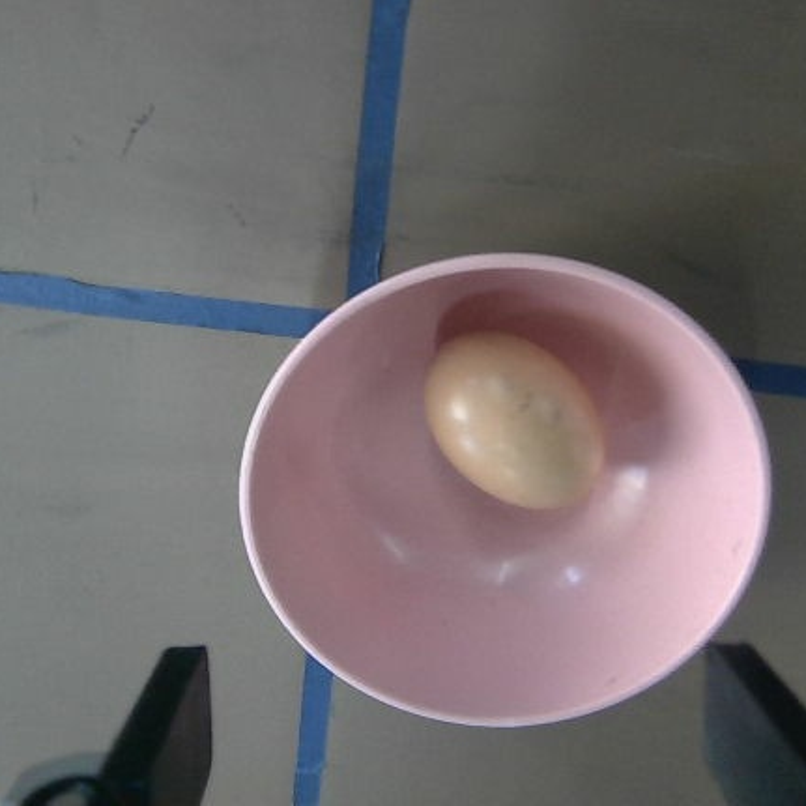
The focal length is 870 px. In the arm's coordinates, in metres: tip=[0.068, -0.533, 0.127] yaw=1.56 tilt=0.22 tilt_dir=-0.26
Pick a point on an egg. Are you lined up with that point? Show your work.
Egg: pixel (515, 417)
Spot straight below the gripper: (444, 459)
Gap right in the image ≈ 0.019 m
Gap up in the image ≈ 0.015 m
Image right, in the arm's axes = (cos(yaw), sin(yaw)) = (cos(1.56), sin(1.56)) = (0.011, 1.000)
Image up, in the arm's axes = (-sin(yaw), cos(yaw)) = (-1.000, 0.011)
Move = gap right × image right + gap up × image up = 0.019 × (0.011, 1.000) + 0.015 × (-1.000, 0.011) = (-0.015, 0.019) m
Target = tip + move = (0.068, -0.533) + (-0.015, 0.019) = (0.053, -0.514) m
Length of the move = √((-0.015)² + 0.019²) = 0.024 m
Lined up (within 0.02 m)? 0.024 ≥ 0.02, so no
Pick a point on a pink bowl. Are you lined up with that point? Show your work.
Pink bowl: pixel (397, 619)
Spot straight below the gripper: (444, 459)
Gap right in the image ≈ -0.014 m
Gap up in the image ≈ -0.050 m
Image right, in the arm's axes = (cos(yaw), sin(yaw)) = (cos(1.56), sin(1.56)) = (0.011, 1.000)
Image up, in the arm's axes = (-sin(yaw), cos(yaw)) = (-1.000, 0.011)
Move = gap right × image right + gap up × image up = -0.014 × (0.011, 1.000) + (-0.050) × (-1.000, 0.011) = (0.050, -0.015) m
Target = tip + move = (0.068, -0.533) + (0.050, -0.015) = (0.118, -0.548) m
Length of the move = √(0.050² + (-0.015)²) = 0.052 m
Lined up (within 0.02 m)? 0.052 ≥ 0.02, so no
